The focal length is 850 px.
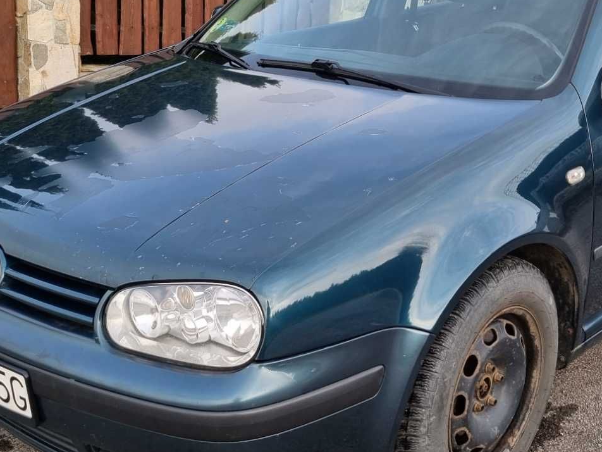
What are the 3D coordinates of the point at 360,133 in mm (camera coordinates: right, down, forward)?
(158, -245, 2255)

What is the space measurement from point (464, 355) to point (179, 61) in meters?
1.60

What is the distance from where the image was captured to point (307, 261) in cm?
183

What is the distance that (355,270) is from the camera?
1869 mm

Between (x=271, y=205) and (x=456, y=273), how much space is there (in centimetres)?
47

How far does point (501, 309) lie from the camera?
85.9 inches

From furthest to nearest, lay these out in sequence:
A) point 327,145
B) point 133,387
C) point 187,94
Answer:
point 187,94 → point 327,145 → point 133,387

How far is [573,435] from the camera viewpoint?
270 centimetres

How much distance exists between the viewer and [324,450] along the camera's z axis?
1887mm

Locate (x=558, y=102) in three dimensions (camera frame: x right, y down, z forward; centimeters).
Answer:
(73, -35, 236)

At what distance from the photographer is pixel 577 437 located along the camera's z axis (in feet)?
8.83

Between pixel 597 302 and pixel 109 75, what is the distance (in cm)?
185

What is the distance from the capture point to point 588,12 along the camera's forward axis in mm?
2523

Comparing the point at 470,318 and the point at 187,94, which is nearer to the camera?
the point at 470,318

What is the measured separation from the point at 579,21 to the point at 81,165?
59.3 inches

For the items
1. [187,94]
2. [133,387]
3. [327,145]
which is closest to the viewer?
[133,387]

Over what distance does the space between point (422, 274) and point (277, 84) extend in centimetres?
99

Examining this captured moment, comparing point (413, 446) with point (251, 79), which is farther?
point (251, 79)

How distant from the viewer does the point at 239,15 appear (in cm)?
335

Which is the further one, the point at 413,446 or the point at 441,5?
the point at 441,5

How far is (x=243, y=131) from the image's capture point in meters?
2.34

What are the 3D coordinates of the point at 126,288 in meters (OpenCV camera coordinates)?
(-0.37, 0.13, 1.87)

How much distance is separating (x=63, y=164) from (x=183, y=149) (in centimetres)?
31
